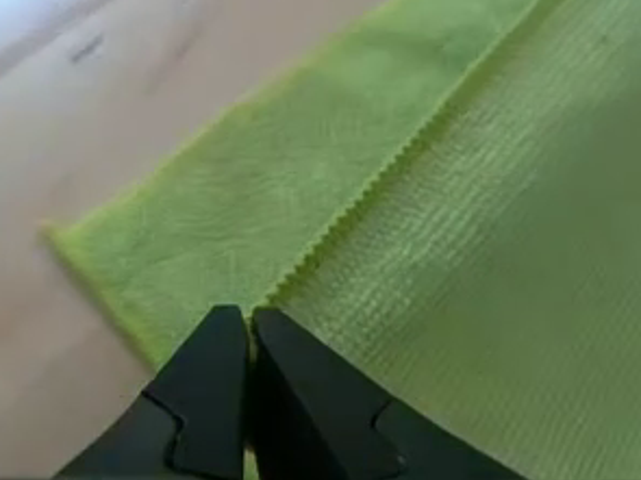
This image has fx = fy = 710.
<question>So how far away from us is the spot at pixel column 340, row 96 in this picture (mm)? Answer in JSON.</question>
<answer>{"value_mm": 221}</answer>
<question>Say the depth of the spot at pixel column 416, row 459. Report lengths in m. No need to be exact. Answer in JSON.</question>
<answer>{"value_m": 0.06}</answer>
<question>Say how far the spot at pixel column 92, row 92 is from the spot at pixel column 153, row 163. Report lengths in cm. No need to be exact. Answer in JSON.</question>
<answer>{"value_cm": 3}</answer>
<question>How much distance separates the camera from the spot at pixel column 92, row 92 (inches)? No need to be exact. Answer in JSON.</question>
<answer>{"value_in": 8}</answer>
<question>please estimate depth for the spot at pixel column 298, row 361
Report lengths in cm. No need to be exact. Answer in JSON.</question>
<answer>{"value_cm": 8}</answer>
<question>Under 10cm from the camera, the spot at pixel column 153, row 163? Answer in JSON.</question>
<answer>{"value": false}</answer>
